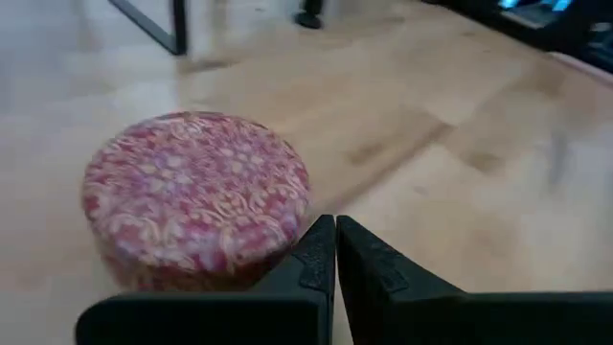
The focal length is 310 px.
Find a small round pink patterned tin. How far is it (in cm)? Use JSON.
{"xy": [196, 206], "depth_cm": 8.4}
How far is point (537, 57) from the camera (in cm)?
39.8
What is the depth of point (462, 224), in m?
0.153
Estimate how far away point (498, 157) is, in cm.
20.5
